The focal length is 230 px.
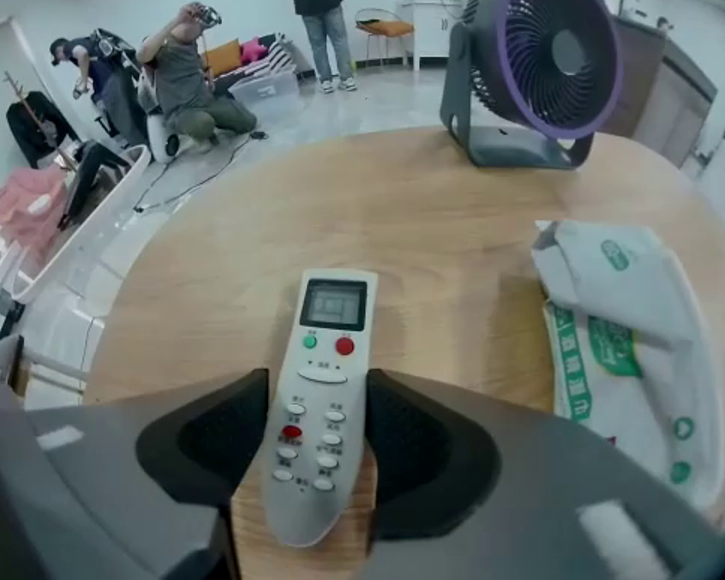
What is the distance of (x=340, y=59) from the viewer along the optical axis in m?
1.39

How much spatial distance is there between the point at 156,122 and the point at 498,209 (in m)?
2.01

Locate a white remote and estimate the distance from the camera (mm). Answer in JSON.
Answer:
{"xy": [328, 334], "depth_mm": 104}

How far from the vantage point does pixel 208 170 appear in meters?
1.11

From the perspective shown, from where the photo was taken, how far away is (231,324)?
0.14 meters

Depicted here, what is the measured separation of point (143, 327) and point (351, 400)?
17.4 cm

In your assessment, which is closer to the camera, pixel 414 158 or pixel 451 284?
pixel 451 284

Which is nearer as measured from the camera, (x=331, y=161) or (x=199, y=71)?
(x=331, y=161)

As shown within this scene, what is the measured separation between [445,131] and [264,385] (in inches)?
12.23

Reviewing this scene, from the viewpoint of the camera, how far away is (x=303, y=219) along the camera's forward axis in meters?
0.18

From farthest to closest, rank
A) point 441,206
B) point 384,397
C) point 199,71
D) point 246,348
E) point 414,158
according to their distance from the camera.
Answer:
point 199,71, point 414,158, point 441,206, point 246,348, point 384,397

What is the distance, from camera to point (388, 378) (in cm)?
9.4

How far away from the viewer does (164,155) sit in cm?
114.0

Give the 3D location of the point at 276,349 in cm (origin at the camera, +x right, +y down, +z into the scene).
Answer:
(-5.0, 3.7, 12.7)

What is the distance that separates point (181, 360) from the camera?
0.12 m

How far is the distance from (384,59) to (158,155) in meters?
2.78

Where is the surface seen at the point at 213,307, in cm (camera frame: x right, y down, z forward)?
(-10.5, 1.5, 14.1)

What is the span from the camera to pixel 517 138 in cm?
21.1

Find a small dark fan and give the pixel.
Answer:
[548, 59]
